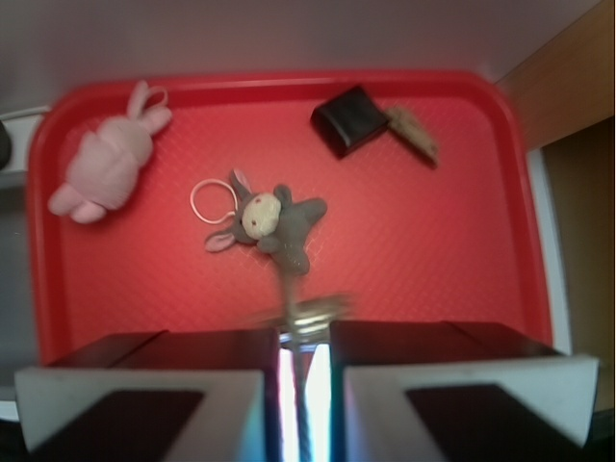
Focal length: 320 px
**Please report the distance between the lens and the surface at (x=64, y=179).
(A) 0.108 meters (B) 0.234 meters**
(B) 0.234 meters

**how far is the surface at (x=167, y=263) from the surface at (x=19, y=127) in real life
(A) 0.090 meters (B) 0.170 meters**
(B) 0.170 meters

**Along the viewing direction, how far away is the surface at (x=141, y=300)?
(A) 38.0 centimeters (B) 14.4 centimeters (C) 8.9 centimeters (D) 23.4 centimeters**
(D) 23.4 centimeters

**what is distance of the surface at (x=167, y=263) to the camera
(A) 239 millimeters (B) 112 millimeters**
(A) 239 millimeters

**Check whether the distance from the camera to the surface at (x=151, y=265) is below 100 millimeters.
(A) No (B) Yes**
(A) No

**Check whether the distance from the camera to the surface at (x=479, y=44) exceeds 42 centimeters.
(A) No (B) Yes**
(A) No

